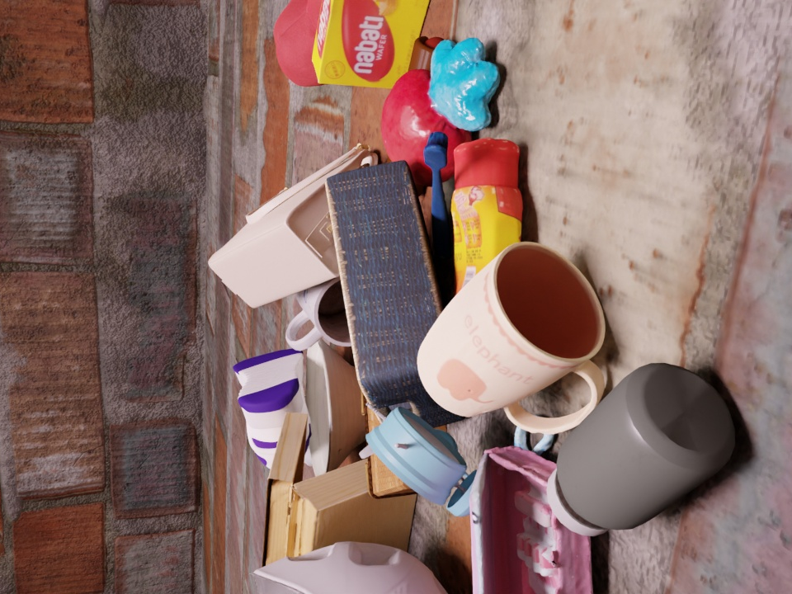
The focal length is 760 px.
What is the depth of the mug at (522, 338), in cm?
47.5
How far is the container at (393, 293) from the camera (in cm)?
62.4
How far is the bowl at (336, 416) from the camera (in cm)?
90.7
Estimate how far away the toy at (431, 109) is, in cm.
61.5
